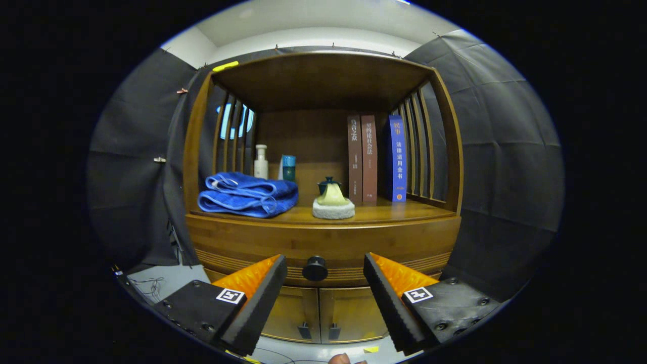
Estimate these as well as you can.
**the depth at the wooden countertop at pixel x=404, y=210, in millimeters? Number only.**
312

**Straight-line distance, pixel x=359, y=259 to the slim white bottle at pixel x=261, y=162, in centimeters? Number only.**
39.4

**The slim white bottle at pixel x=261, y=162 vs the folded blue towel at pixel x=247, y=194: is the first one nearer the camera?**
no

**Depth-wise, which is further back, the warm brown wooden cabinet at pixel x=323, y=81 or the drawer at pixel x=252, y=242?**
warm brown wooden cabinet

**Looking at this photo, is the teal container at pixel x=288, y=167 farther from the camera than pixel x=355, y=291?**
yes

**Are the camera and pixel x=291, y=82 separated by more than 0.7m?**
no

